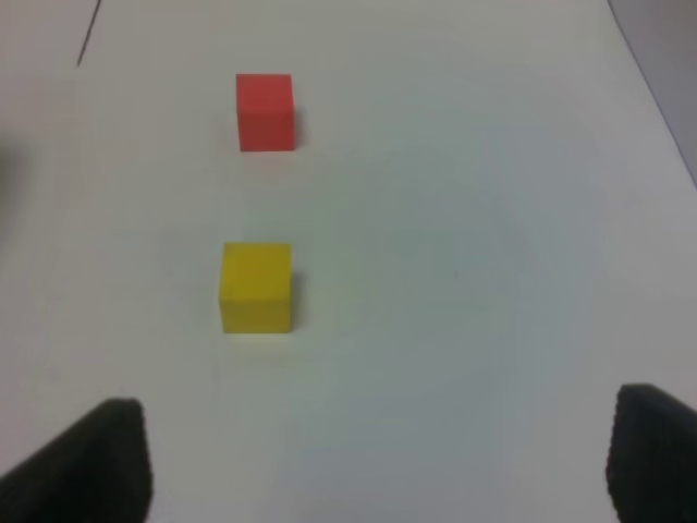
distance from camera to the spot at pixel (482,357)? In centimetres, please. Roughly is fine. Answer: 41 cm.
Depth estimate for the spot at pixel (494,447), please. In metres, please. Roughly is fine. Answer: 0.37 m.
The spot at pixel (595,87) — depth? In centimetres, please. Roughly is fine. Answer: 59 cm.
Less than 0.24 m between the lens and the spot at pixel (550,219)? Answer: No.
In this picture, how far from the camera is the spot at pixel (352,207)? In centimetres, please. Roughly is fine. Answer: 48 cm.
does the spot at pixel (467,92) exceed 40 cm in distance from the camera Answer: Yes.
